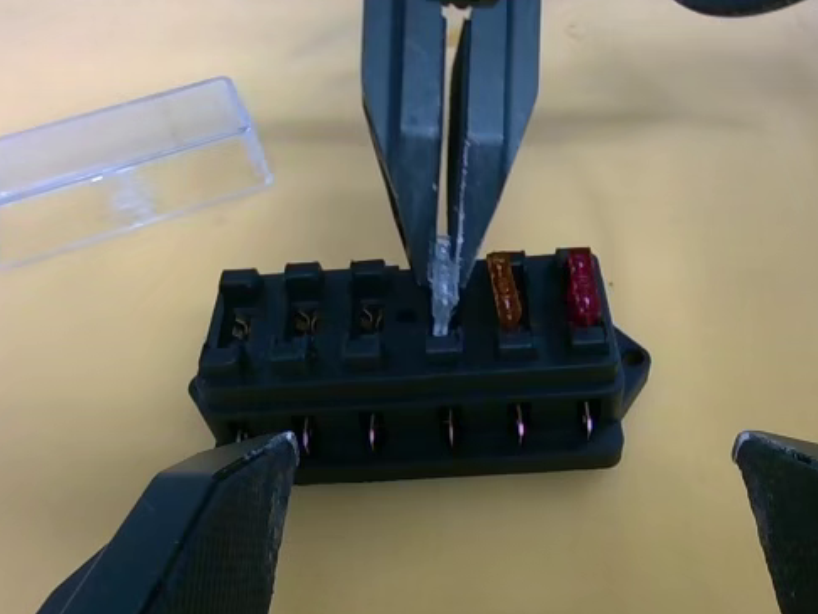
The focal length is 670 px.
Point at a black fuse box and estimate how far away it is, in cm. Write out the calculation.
Position in the image: (327, 355)
Edge pixels: (193, 379), (647, 356)
Span in pixels = √((647 - 193)² + (379 - 356)²) = 455 px
Physical span ≈ 10.2 cm
Distance = focal length · physical span / span in pixels = 670 · 10.2 / 455 = 15.0 cm
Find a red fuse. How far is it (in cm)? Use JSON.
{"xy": [581, 296], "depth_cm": 13.7}
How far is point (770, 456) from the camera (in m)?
0.091
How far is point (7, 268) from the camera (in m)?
0.202
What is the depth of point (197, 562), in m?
0.067
